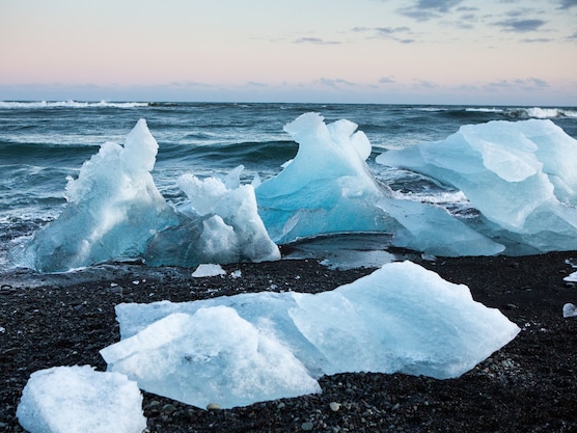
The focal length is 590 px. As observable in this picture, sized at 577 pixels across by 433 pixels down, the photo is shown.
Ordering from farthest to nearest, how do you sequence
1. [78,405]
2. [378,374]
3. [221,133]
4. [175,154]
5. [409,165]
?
[221,133] > [175,154] > [409,165] > [378,374] > [78,405]

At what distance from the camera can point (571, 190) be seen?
218 inches

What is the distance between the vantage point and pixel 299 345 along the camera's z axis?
9.01 ft

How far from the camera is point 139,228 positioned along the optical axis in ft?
17.2

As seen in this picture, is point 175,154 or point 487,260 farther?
point 175,154

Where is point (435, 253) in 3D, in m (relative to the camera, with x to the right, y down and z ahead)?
(1.26, 0.32, 5.08)

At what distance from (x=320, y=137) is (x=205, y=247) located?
6.90ft

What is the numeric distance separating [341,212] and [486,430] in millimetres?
3890

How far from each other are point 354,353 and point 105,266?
270cm

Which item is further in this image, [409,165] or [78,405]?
[409,165]

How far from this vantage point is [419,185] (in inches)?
355

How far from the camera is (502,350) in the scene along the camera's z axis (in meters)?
2.87

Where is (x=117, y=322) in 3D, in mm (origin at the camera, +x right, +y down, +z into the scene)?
(-916, 568, 3148)

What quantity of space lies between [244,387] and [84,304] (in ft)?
5.23

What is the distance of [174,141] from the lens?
15.1 metres

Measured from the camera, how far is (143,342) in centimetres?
252

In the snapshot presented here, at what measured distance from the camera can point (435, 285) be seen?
3.00 metres

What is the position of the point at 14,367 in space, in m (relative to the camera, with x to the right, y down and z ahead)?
(-1.25, 0.68, 2.66)

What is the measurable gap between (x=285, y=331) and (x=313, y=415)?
64 centimetres

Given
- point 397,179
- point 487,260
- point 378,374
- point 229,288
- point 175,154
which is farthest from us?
point 175,154

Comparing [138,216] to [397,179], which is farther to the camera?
[397,179]

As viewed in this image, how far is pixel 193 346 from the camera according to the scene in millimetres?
2561

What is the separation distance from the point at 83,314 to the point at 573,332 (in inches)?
107
